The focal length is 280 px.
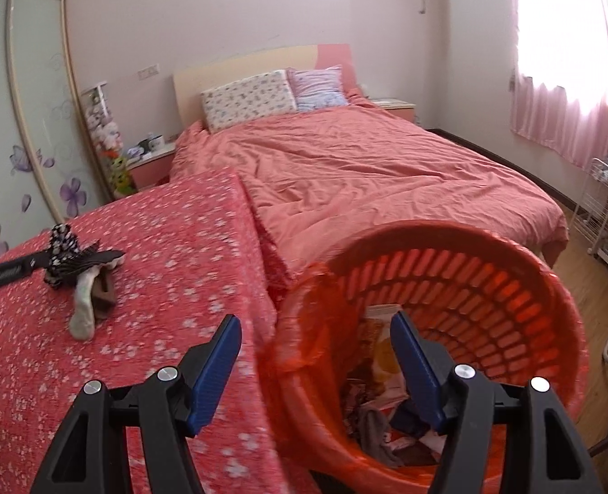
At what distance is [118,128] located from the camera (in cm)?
177.3

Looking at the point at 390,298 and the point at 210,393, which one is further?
the point at 390,298

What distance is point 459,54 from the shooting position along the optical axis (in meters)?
1.924

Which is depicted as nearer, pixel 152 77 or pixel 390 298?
pixel 390 298

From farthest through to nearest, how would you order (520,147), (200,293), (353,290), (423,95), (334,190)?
1. (423,95)
2. (520,147)
3. (334,190)
4. (353,290)
5. (200,293)

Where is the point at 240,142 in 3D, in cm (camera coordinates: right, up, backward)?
(-36.7, 59.4, -148.9)

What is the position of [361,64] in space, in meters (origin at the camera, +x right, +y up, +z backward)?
(0.496, 1.656, -2.097)

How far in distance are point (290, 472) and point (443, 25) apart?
3313 millimetres

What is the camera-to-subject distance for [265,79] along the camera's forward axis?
1798mm

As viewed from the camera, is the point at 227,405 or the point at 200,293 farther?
the point at 200,293

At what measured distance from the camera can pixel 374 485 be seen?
10.9 centimetres

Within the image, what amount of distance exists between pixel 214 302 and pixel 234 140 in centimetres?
151.4

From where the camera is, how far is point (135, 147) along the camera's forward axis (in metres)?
1.834

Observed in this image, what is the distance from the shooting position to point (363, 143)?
126.1 centimetres

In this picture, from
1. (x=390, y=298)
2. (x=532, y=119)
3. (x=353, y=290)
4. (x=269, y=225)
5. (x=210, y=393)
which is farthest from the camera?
(x=532, y=119)

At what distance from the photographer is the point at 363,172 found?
1.000 metres

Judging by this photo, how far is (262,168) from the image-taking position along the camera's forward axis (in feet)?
3.632

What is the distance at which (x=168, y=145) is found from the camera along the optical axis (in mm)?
1872

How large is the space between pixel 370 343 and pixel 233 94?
78.36 inches

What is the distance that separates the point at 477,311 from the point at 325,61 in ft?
7.538

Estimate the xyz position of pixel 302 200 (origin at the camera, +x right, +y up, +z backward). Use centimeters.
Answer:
(-0.4, 14.5, -85.2)

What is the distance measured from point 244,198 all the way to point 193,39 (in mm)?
2090

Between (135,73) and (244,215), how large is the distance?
7.239 ft
